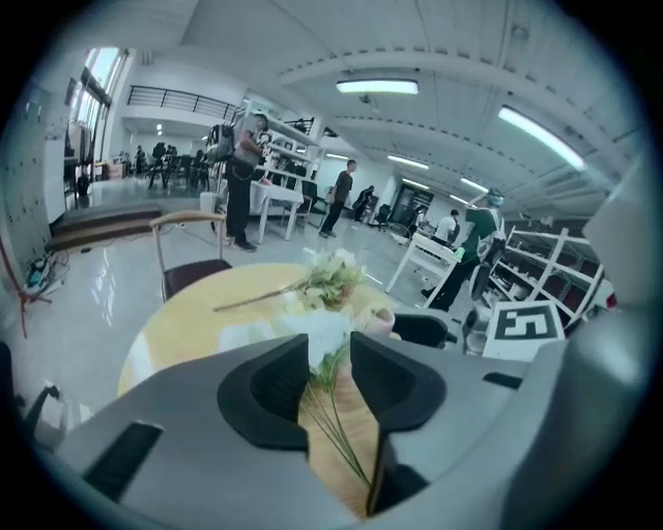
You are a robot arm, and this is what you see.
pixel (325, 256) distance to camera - 34.1 centimeters.
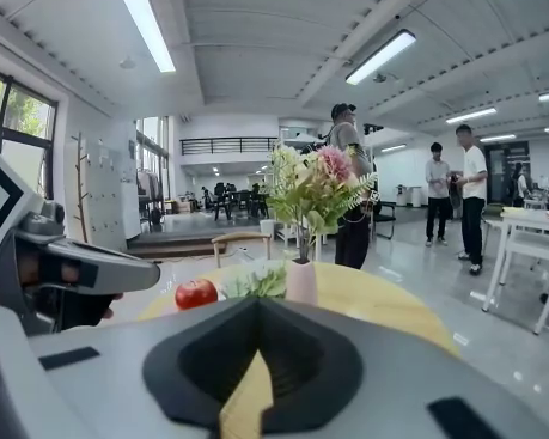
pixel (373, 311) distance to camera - 31.9 centimeters.
